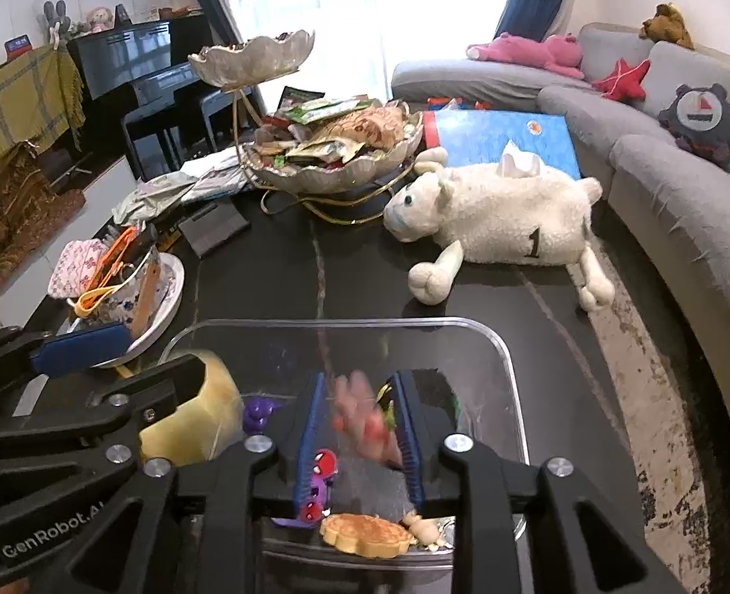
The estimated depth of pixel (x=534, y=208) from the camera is 34.0 cm.
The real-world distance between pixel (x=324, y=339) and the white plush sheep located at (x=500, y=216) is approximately 23.9 cm.
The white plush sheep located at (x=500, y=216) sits 34.4 cm from the camera.
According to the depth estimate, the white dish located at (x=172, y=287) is 39.1 cm from the camera.
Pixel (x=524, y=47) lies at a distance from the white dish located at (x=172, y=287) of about 224.4 cm.
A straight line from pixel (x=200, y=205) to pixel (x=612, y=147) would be 116.3 cm long.
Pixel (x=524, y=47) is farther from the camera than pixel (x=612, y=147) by 70.1 cm.
